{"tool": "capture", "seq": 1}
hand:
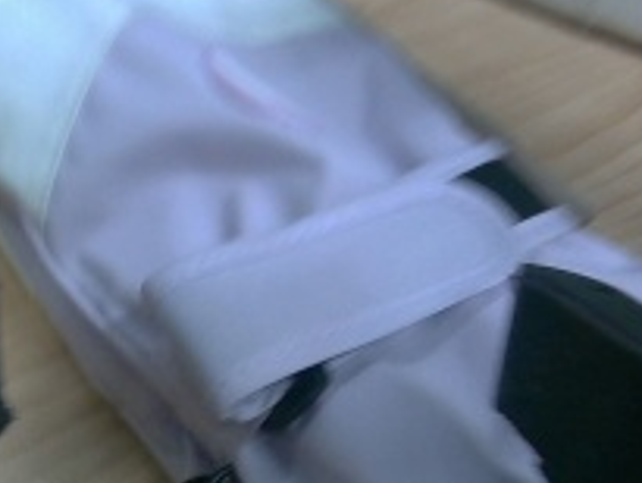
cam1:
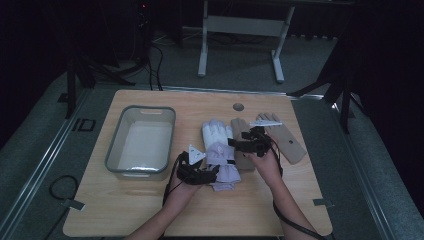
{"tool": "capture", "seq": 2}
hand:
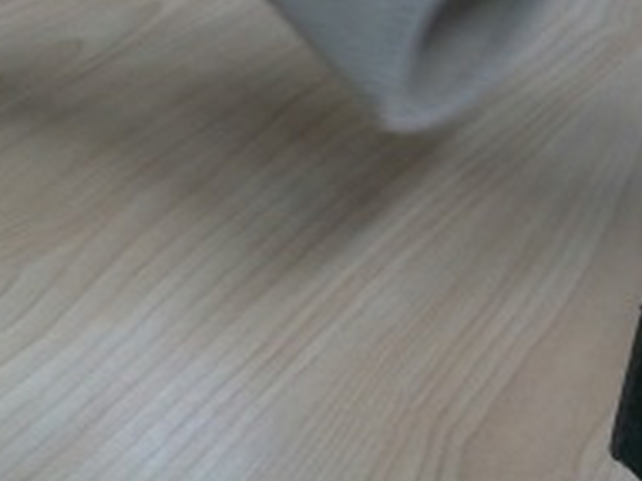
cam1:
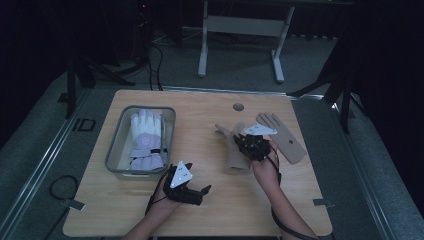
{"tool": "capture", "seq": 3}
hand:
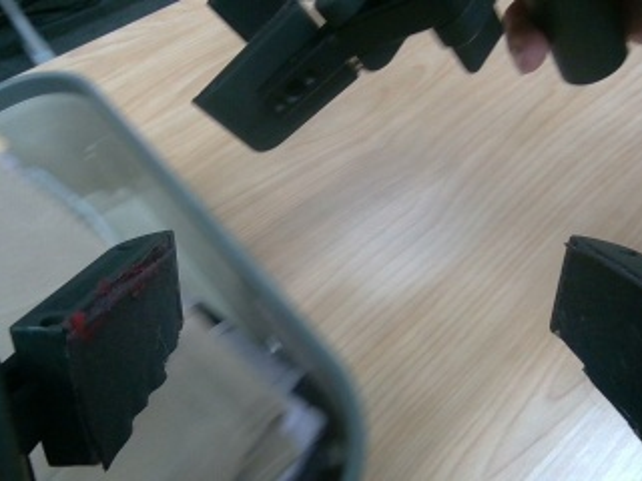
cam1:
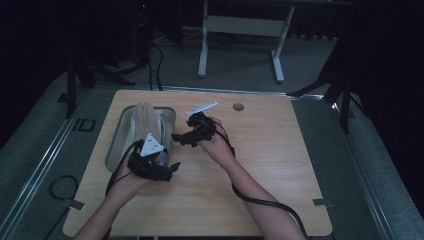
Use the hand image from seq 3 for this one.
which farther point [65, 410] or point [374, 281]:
Point [374, 281]
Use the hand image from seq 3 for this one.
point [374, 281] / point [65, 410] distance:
204 millimeters
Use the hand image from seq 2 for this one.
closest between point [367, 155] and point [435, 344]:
Point [435, 344]
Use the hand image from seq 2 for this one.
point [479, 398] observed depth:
183 millimeters
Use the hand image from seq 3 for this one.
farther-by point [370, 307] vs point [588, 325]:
163 millimeters
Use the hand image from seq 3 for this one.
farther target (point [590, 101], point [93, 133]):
Point [590, 101]
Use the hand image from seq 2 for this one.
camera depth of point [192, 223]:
220 millimeters
